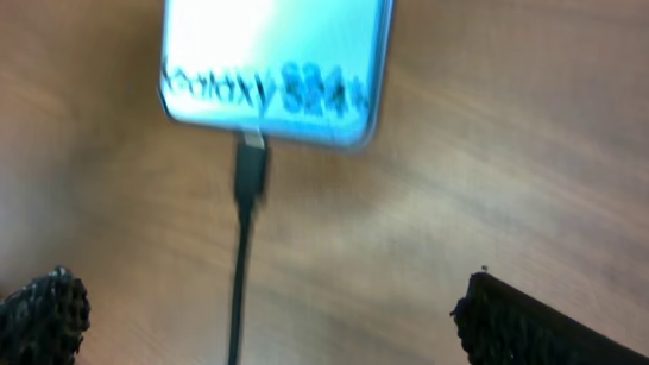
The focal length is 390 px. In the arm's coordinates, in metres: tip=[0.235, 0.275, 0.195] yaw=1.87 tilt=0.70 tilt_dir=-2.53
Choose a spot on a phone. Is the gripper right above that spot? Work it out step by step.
Phone: pixel (281, 0)
Going straight down, the gripper lands at: (350, 258)
Error right in the image ≈ 0.002 m
Error up in the image ≈ 0.077 m
Image right, in the arm's axes = (cos(yaw), sin(yaw)) = (cos(1.87), sin(1.87)) = (-0.295, 0.956)
Image up, in the arm's axes = (-sin(yaw), cos(yaw)) = (-0.956, -0.295)
Move = error right × image right + error up × image up = 0.002 × (-0.295, 0.956) + 0.077 × (-0.956, -0.295) = (-0.074, -0.021) m
Target = tip + move = (0.235, 0.275) + (-0.074, -0.021) = (0.161, 0.254) m
Distance to move = √((-0.074)² + (-0.021)²) = 0.077 m
Lined up (within 0.02 m)? 0.077 ≥ 0.02, so no
